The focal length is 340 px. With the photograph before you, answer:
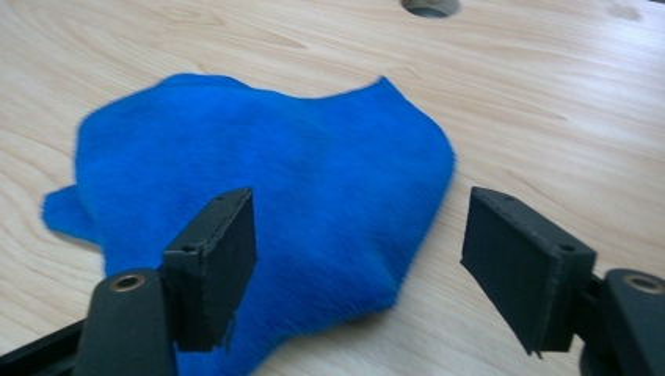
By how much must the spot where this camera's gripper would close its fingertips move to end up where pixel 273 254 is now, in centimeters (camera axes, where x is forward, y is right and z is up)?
(3.5, -3.4, -2.2)

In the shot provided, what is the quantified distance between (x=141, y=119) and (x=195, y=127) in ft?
0.115

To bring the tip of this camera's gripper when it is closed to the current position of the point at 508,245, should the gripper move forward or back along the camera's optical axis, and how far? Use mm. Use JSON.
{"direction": "back", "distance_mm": 34}

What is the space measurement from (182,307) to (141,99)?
18.5 cm

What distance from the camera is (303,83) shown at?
0.223 meters

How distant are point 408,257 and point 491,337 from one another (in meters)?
0.045

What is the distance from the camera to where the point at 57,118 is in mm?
204

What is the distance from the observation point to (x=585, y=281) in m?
0.065

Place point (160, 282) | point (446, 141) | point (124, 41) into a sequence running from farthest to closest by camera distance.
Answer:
1. point (124, 41)
2. point (446, 141)
3. point (160, 282)

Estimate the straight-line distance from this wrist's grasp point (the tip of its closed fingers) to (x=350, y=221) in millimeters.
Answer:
43

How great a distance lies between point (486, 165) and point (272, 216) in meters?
0.118

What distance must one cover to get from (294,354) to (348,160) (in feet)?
0.313

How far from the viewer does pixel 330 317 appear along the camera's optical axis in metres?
0.135

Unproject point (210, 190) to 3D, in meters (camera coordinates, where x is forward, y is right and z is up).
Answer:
(0.169, -0.060, -0.001)

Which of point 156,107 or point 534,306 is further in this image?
point 156,107

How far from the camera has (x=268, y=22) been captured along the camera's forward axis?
264mm

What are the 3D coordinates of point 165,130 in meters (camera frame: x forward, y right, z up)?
(0.192, -0.094, 0.032)

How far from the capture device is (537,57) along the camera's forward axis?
241 mm

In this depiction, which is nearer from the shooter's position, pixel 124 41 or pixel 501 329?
pixel 501 329

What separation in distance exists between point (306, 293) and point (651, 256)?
0.520 ft

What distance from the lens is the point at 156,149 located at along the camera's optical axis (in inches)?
7.28

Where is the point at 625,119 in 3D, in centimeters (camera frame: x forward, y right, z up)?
(20.6, 17.8, 4.1)

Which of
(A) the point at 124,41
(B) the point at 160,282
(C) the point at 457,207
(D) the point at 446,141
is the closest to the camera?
(B) the point at 160,282

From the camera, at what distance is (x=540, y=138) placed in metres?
0.197

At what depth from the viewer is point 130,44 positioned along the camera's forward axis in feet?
0.811

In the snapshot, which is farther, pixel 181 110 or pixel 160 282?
pixel 181 110

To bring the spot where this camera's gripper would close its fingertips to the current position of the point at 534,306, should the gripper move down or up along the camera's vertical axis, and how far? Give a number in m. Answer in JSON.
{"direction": "down", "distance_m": 0.018}
